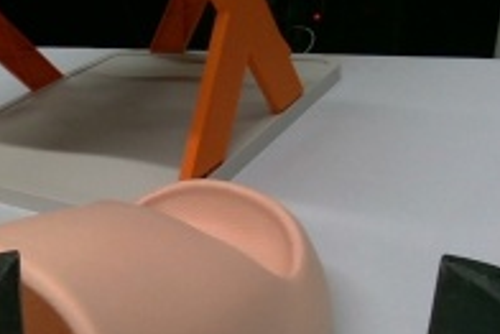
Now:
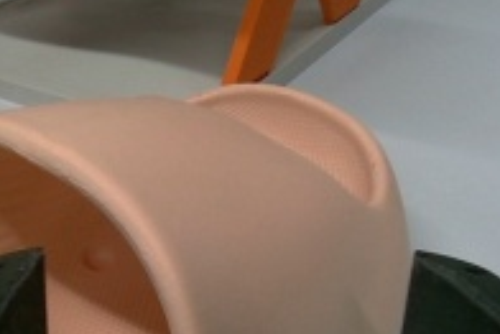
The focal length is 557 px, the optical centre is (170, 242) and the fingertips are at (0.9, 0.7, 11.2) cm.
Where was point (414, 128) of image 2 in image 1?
[353, 202]
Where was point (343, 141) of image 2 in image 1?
[270, 224]
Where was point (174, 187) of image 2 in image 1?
[106, 281]
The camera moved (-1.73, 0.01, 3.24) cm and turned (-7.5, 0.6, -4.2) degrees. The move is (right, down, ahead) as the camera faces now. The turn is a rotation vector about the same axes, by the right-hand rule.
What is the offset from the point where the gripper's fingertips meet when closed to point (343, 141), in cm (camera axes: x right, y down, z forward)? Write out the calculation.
In image 1: (270, 224)
Lens distortion: small
Corrected for the turn = (270, 224) rotated by (7.5, -0.6, 4.2) degrees = (269, 158)
Shift in x = 269 - 343 = -74 px
Pixels from centre = 269 - 170 = 99 px
Depth = (focal length * move right - pixels from centre * move ahead) / shift = (557 * (-1.73) - 99 * 3.24) / (-74) = (-963.61 - 320.76) / (-74) = -1284.37 / (-74) = 17.4 cm
Right of the camera = (x - centre x) * depth / focal length = (343 - 170) * 17.4 / 557 = 5.4 cm
Down from the camera = (y - centre y) * depth / focal length = (141 - 242) * 17.4 / 557 = -3.2 cm
From the fingertips = (right, down, depth) - fingertips = (5.4, -3.2, 17.4) - (0.9, 0.7, 11.2) = (4.5, -3.9, 6.2) cm
Between the fingers? no
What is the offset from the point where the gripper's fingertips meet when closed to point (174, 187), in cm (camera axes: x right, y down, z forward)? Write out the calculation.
In image 1: (106, 281)
Lens distortion: small
Corrected for the turn = (106, 281) rotated by (7.5, -0.6, 4.2) degrees = (100, 203)
Shift in x = 100 - 174 = -74 px
Pixels from centre = 100 - 170 = -70 px
Depth = (focal length * move right - pixels from centre * move ahead) / shift = (557 * (-1.73) - (-70) * 3.24) / (-74) = (-963.61 - (-226.8)) / (-74) = -736.81 / (-74) = 10.0 cm
Right of the camera = (x - centre x) * depth / focal length = (174 - 170) * 10.0 / 557 = 0.1 cm
Down from the camera = (y - centre y) * depth / focal length = (187 - 242) * 10.0 / 557 = -1.0 cm
From the fingertips = (right, down, depth) - fingertips = (0.1, -1.0, 10.0) - (0.9, 0.7, 11.2) = (-0.8, -1.7, -1.2) cm
Between the fingers? no
